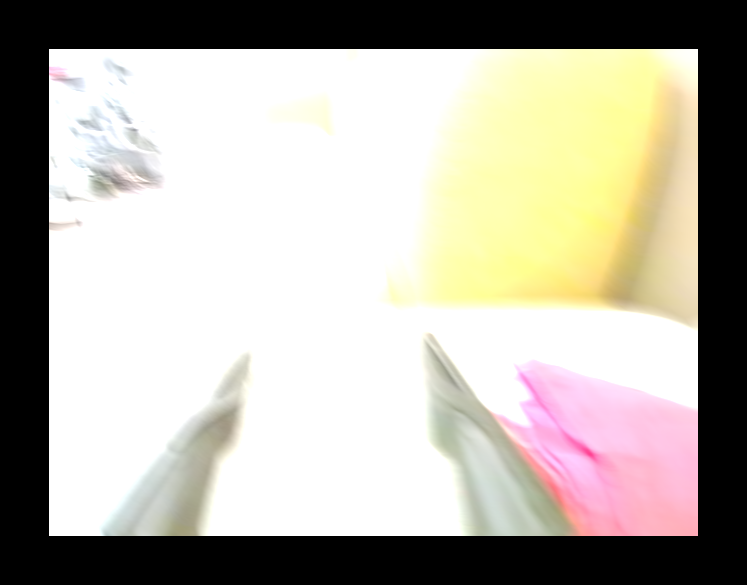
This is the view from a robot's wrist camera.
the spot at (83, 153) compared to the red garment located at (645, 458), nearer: The red garment located at (645, 458).
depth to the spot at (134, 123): 2.9m.
